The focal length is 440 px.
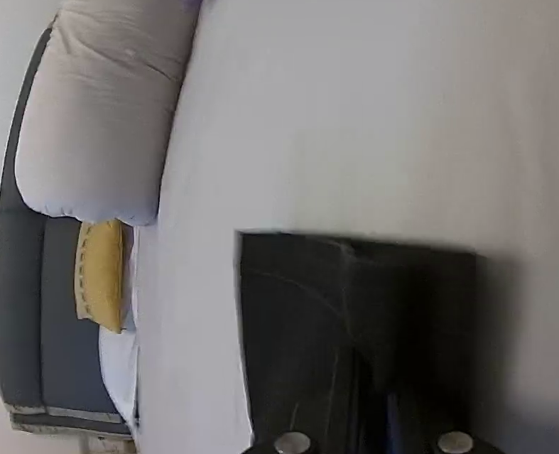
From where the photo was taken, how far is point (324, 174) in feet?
0.791

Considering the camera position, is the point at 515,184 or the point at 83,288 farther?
the point at 83,288

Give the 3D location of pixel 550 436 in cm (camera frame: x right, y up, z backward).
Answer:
(7.2, -5.8, -9.1)

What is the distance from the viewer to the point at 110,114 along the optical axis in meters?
0.879

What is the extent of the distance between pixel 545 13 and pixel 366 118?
0.107 m

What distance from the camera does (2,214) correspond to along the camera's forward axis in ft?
5.766

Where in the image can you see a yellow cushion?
(102, 275)

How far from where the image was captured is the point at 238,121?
43.2 centimetres

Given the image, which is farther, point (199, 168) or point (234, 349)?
point (199, 168)

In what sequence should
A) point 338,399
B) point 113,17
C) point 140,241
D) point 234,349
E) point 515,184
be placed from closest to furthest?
point 338,399 < point 515,184 < point 234,349 < point 113,17 < point 140,241

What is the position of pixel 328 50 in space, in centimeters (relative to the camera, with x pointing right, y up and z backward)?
(2.8, 11.2, -25.9)

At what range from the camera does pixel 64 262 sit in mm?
1820

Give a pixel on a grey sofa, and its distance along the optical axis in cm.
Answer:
(56, 313), 178.4 cm

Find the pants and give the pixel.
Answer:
[354,313]

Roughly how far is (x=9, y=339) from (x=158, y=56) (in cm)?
157.4

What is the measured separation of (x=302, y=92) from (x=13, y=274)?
1.960 meters

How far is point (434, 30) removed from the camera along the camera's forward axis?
163mm

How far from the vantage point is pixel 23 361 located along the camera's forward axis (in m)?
1.722

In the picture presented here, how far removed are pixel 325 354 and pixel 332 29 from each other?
0.656ft

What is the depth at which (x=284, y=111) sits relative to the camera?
314 mm
